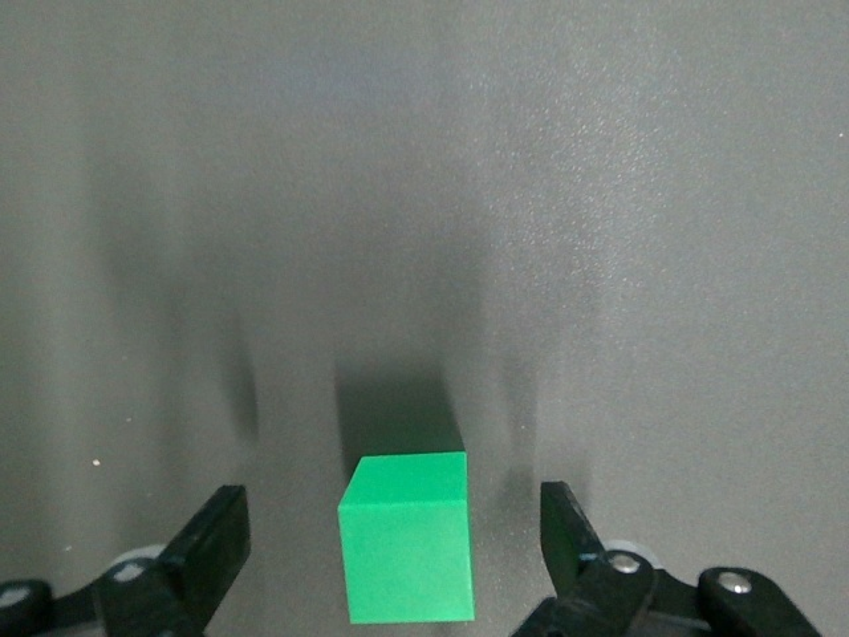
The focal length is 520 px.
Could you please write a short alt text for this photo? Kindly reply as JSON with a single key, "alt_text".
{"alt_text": "A green cube on a plain grey surface between two black gripper fingers."}
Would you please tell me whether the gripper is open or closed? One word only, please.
Open
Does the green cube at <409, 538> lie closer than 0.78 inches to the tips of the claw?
No.
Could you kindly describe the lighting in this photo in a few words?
Dim, with soft shadows and a faint sheen
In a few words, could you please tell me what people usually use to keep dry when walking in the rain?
An umbrella or a raincoat
